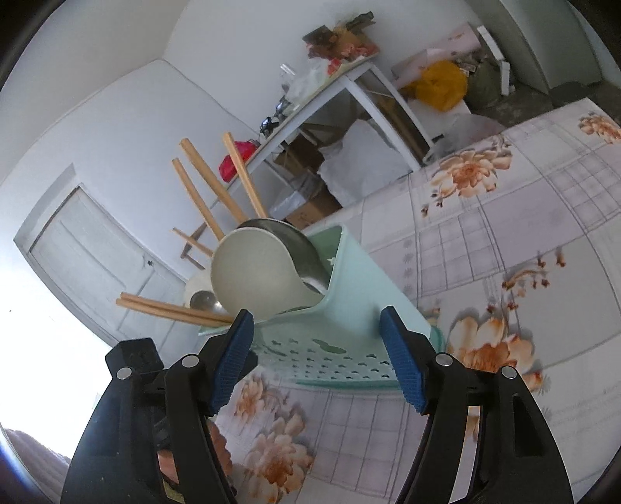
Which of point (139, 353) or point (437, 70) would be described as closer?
point (139, 353)

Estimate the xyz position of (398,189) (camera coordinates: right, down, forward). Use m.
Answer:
(0.140, -0.116, 0.389)

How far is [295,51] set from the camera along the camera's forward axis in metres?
1.498

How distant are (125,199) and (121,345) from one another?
6.613 ft

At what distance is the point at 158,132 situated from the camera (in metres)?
1.717

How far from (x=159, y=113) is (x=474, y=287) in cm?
278.8

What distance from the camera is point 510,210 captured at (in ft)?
0.633

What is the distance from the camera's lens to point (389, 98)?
132.4 centimetres

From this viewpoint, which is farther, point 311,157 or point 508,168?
point 311,157

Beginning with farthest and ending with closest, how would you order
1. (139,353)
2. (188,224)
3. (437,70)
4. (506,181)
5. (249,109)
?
(249,109) → (188,224) → (437,70) → (506,181) → (139,353)

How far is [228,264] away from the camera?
0.126m

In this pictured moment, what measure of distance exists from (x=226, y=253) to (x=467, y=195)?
287mm

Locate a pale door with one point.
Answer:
(97, 271)

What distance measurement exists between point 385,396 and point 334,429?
64 millimetres

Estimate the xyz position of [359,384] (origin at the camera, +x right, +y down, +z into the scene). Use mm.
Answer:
(38, 117, 195)

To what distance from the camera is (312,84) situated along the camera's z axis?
2.429 feet

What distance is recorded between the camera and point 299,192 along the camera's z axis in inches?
55.66

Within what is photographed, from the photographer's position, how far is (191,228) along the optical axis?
186.3 cm
